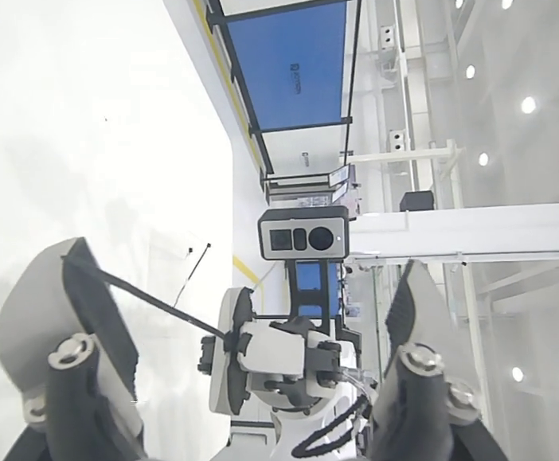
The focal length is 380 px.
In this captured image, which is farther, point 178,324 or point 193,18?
point 193,18

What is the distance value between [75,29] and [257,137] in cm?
332.6

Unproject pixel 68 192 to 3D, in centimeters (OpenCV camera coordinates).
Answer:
(-15.9, -2.8, 26.1)

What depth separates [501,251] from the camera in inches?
157.29

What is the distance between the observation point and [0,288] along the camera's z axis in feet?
0.644

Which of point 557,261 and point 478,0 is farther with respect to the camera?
point 478,0

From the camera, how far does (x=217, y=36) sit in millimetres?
2581

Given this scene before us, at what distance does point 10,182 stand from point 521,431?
581.7 centimetres

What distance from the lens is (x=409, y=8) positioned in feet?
19.897

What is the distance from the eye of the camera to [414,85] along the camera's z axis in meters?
5.998

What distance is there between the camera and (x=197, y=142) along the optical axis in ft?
1.787

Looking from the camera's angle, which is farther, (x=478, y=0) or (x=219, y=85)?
(x=478, y=0)

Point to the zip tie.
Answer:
(146, 298)

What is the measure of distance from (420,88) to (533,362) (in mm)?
4207

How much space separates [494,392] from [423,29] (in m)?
5.508

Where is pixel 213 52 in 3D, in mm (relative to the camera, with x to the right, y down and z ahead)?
(-458, -1206, 2484)

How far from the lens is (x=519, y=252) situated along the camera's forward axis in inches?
156.09

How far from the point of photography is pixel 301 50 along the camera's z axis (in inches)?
103.16
